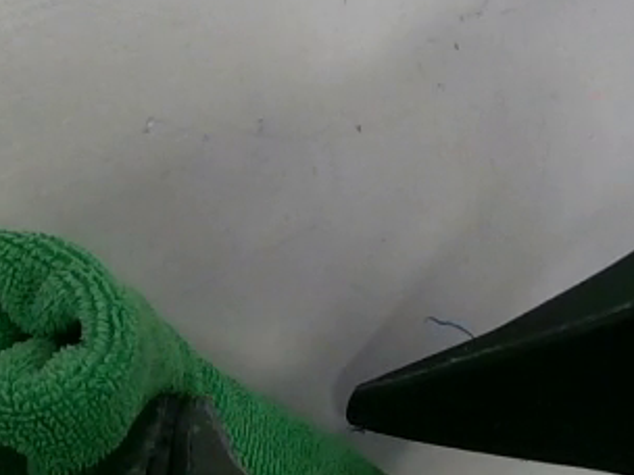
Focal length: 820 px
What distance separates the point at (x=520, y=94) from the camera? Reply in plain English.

In this image, the depth of the point at (x=520, y=94) is roughly 24.8 cm.

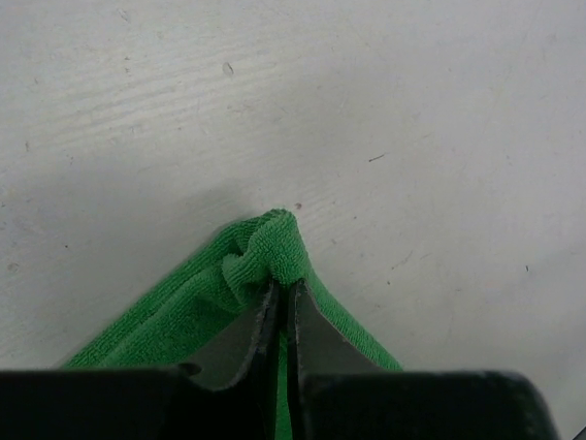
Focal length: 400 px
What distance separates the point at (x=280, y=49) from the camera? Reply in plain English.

In this image, the depth of the point at (x=280, y=49) is roughly 17.3 cm.

